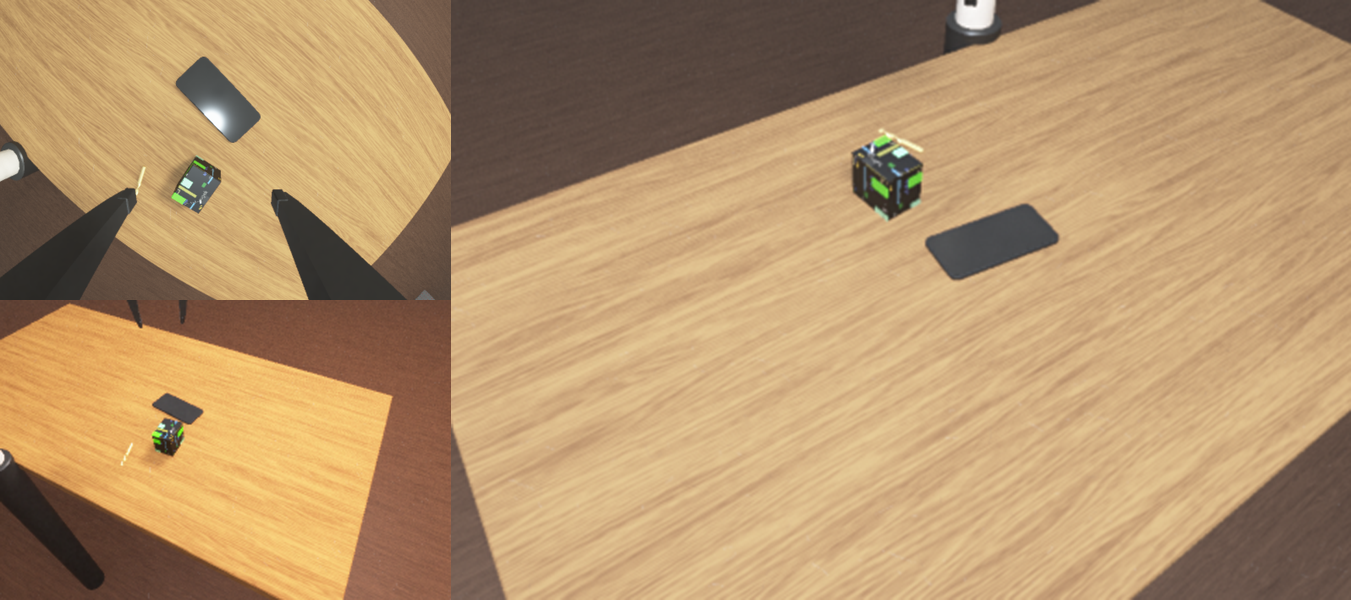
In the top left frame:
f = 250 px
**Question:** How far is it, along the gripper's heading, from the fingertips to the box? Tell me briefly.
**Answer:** Approximately 0.222 m.

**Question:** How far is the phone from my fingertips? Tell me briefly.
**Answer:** Roughly 0.286 m.

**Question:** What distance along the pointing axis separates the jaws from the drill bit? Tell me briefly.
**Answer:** Estimated 0.276 m.

